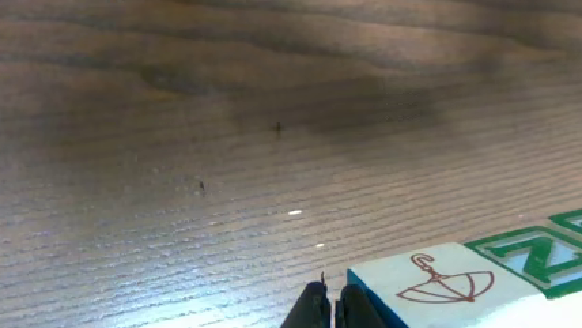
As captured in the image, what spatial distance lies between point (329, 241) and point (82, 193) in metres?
0.095

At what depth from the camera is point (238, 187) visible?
0.178 m

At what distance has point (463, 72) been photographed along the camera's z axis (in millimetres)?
204

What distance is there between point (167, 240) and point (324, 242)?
6.2cm

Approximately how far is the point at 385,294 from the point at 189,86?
0.117 meters

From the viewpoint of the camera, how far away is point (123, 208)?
167mm

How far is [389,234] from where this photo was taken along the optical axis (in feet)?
0.635

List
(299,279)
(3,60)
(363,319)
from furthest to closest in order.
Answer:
(299,279)
(3,60)
(363,319)

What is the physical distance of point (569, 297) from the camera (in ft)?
0.279

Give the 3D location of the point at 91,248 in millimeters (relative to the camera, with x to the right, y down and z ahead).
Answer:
(-70, 30, 165)

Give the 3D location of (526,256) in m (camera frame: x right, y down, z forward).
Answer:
(0.056, 0.022, 0.100)

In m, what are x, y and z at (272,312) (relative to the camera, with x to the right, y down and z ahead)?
(-0.007, 0.059, 0.181)

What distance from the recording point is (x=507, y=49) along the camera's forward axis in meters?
0.211

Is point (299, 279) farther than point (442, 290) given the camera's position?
Yes

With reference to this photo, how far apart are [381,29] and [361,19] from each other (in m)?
0.010

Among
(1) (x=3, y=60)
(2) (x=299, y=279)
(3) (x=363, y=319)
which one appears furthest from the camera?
(2) (x=299, y=279)

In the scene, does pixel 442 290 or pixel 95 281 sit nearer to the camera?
pixel 442 290

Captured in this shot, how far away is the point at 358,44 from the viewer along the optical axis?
190mm

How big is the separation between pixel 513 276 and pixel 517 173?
139mm

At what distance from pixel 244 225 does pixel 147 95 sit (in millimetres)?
61

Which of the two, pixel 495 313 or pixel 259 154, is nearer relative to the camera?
pixel 495 313

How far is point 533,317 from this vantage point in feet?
0.270

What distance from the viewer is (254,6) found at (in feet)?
0.588
